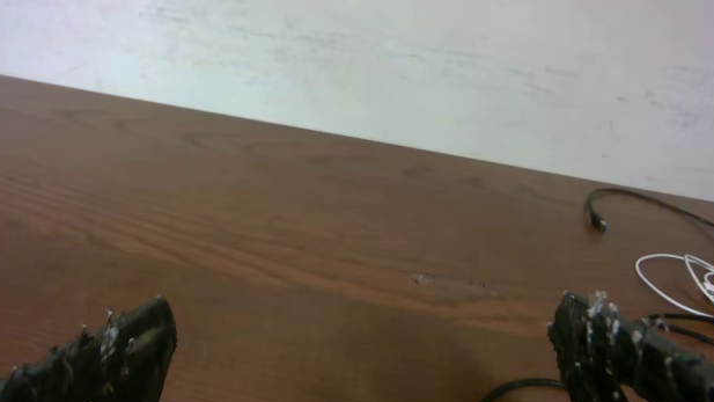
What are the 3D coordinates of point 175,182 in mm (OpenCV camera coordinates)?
(-218, -22, 451)

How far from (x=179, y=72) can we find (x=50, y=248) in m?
0.38

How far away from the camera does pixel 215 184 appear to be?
1.496 ft

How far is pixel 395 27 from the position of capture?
533 millimetres

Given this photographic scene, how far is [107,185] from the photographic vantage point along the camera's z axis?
1.400 ft

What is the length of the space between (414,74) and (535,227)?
27.8cm

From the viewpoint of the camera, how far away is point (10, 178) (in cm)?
41.5

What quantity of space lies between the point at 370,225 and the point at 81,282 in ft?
0.89

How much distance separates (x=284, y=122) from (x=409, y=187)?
0.846 ft

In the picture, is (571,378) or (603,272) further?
(603,272)

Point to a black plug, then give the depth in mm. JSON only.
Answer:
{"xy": [597, 220], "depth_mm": 479}

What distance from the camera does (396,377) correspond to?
0.890 ft

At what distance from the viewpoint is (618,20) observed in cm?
48.8

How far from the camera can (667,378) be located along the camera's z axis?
64 mm

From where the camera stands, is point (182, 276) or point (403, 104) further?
point (403, 104)

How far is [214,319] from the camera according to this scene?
0.966ft

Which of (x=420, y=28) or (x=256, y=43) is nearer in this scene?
(x=420, y=28)

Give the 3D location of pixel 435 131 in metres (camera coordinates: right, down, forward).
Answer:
(0.126, -0.111, 0.601)
